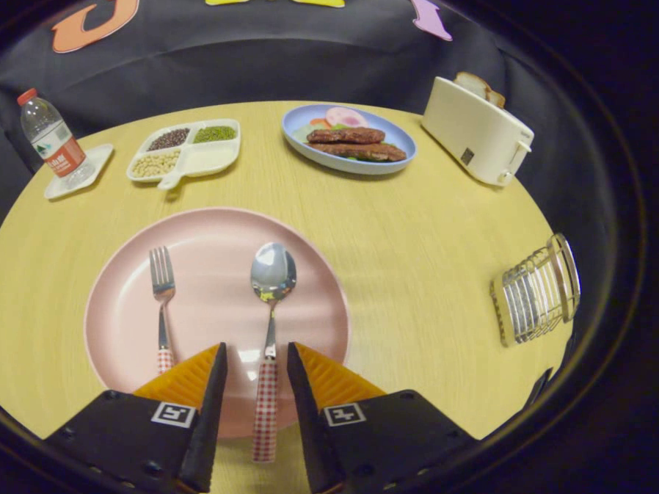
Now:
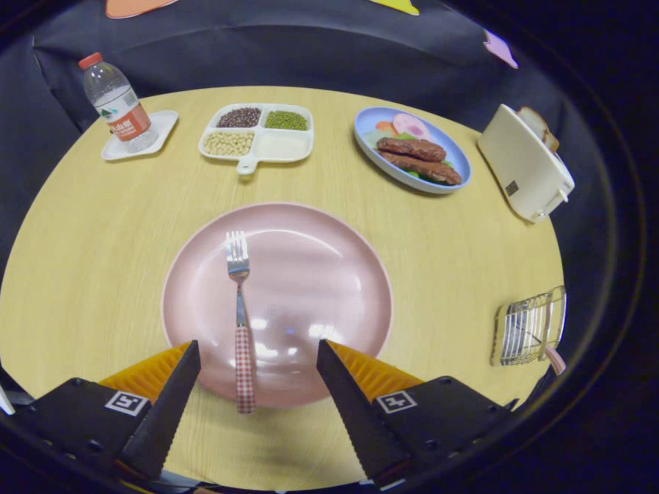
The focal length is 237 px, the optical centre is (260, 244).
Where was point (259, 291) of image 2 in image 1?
[188, 307]
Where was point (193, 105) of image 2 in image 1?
[129, 136]
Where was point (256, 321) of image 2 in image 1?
[184, 340]
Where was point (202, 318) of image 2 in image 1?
[126, 344]
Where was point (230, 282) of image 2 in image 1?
[153, 302]
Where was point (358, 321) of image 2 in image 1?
[309, 324]
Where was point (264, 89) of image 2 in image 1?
[198, 110]
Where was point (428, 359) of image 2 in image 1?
[418, 356]
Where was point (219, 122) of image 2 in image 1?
[150, 147]
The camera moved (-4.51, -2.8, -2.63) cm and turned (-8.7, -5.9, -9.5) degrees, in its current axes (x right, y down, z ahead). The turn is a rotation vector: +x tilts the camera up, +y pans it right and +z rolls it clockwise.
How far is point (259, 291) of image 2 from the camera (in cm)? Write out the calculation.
Same point in image 1: (188, 307)
Lens distortion: too large to triangulate
Depth ≈ 21.7 cm
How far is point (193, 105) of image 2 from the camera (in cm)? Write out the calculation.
Same point in image 1: (129, 136)
Lens distortion: too large to triangulate
Depth ≈ 39.3 cm
